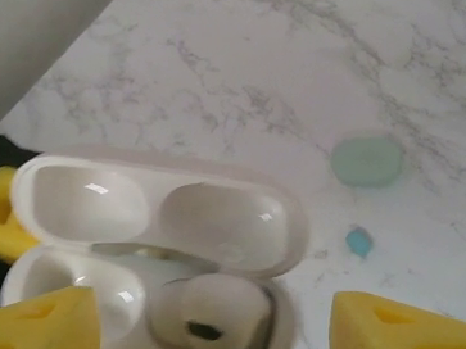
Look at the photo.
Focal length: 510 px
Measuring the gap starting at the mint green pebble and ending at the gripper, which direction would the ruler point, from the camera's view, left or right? left
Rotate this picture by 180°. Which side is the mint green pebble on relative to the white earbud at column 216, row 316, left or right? left
